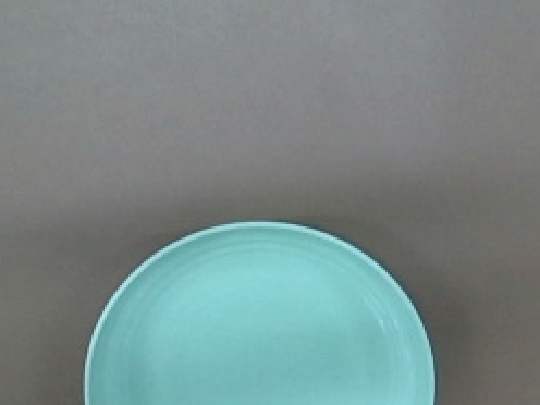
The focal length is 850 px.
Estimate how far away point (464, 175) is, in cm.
47.5
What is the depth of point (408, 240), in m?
0.483
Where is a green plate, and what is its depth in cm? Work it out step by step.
Pixel: (260, 386)
Endpoints: (86, 386), (434, 386)
Size in the image = 434 - 86 = 348 px
Physical size ≈ 19.6 cm
Depth = focal length · physical size / size in the image = 850 · 19.6 / 348 = 47.9 cm
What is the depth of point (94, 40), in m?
0.453
